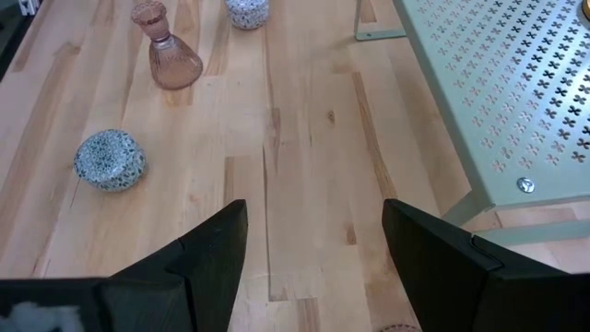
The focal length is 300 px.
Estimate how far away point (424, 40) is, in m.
0.225
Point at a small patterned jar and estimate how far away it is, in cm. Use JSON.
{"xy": [109, 161], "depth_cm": 29.8}
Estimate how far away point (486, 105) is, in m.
0.194
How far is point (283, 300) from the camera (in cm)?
26.8
